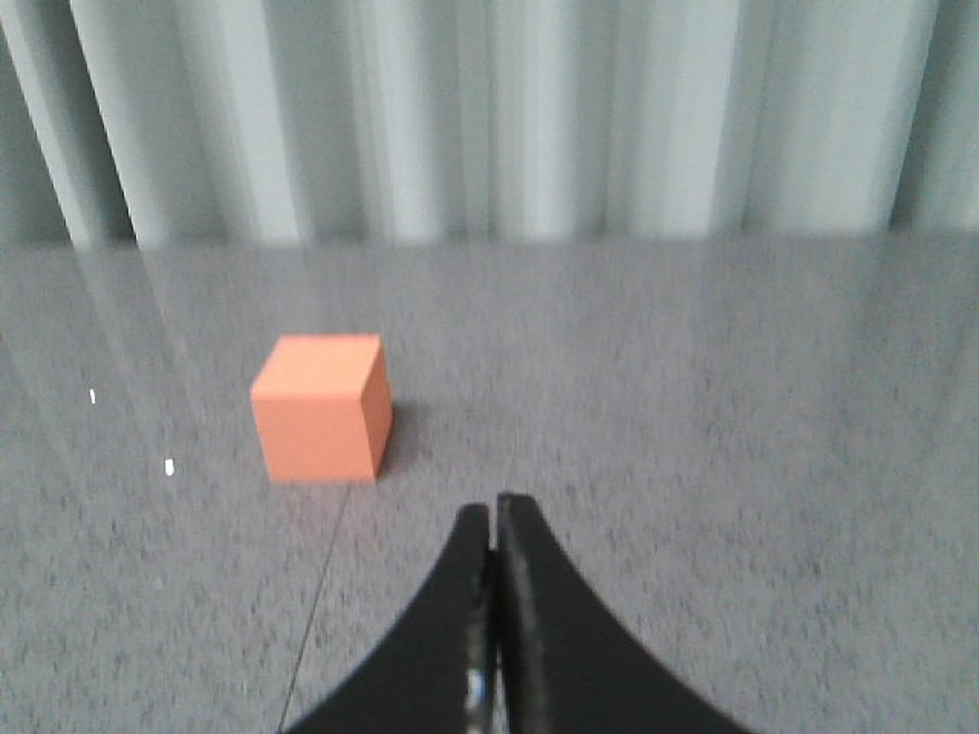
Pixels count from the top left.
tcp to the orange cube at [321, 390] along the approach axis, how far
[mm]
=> Approx. 272 mm.
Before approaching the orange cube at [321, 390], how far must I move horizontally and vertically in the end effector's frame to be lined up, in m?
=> Left 0.092 m and down 0.092 m.
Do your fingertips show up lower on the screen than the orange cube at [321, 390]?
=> Yes.
